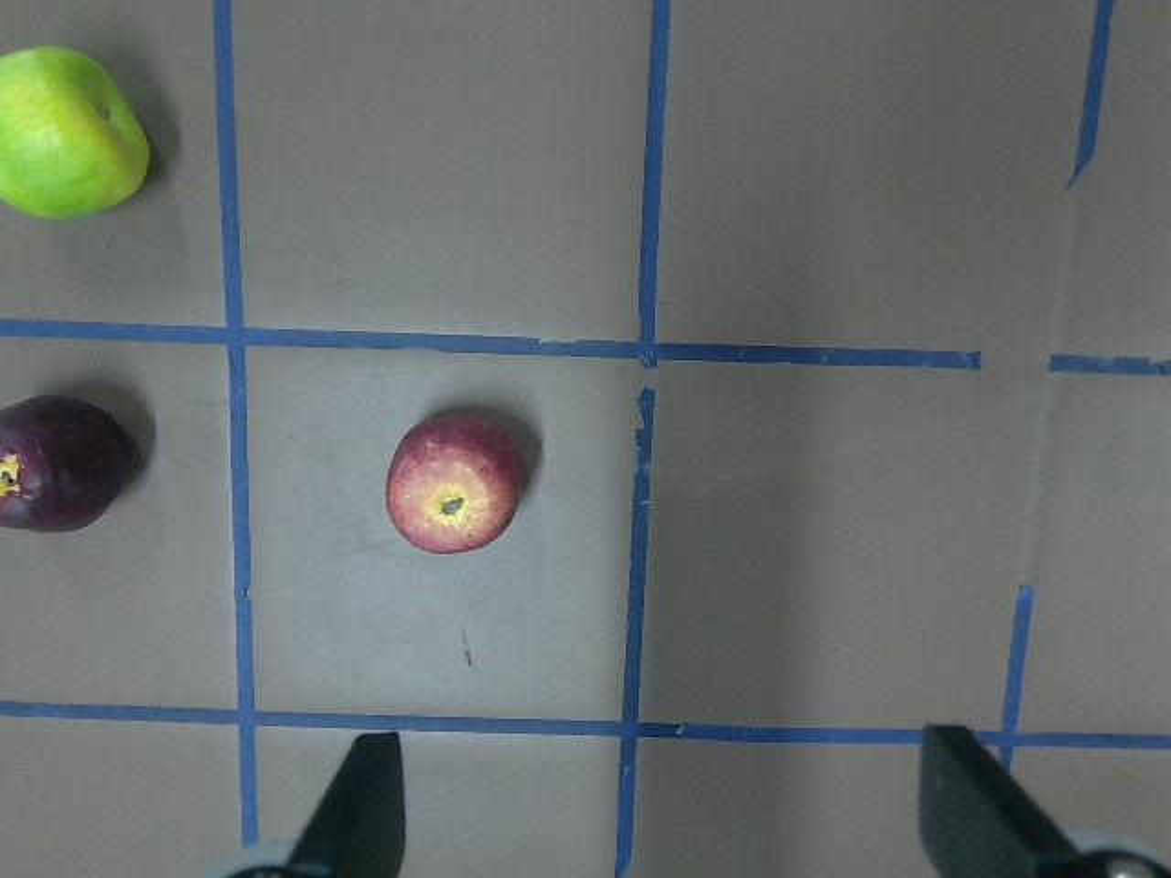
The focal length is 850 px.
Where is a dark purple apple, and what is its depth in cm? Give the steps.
Location: (59, 461)
Edge pixels: (71, 397), (71, 531)
Apparent size = 531 − 397 = 134 px
Real size ≈ 7.4 cm
Depth = focal length × real size ÷ apparent size = 850 × 7.4 ÷ 134 = 46.9 cm
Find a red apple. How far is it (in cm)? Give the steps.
Location: (454, 483)
Edge pixels: (432, 553), (477, 417)
Apparent size = √((477 − 432)² + (553 − 417)²) = 143 px
Real size ≈ 7.8 cm
Depth = focal length × real size ÷ apparent size = 850 × 7.8 ÷ 143 = 46.4 cm
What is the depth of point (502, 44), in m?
0.467
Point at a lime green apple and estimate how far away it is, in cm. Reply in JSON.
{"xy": [70, 130], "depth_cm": 40.9}
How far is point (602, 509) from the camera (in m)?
0.513
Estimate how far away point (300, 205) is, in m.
0.482
